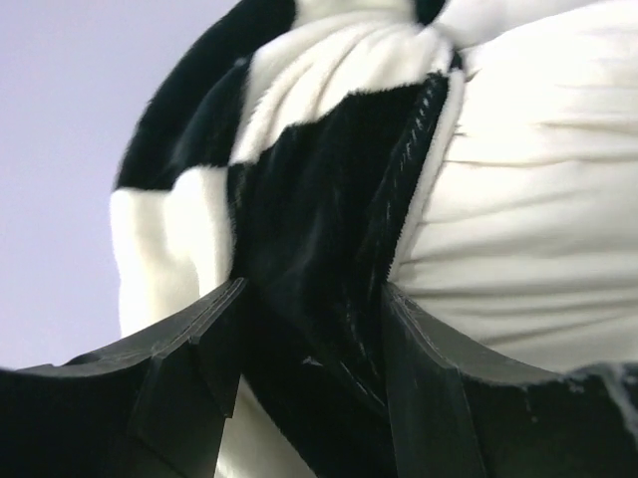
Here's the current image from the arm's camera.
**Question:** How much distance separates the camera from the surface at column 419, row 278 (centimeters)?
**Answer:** 13.8

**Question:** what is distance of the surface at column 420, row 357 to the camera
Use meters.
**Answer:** 0.082

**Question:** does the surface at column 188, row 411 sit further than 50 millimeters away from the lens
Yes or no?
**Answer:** yes

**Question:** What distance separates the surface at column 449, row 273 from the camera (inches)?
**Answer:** 5.3

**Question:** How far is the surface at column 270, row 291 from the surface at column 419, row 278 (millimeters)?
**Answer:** 54

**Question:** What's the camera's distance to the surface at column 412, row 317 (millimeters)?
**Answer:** 102

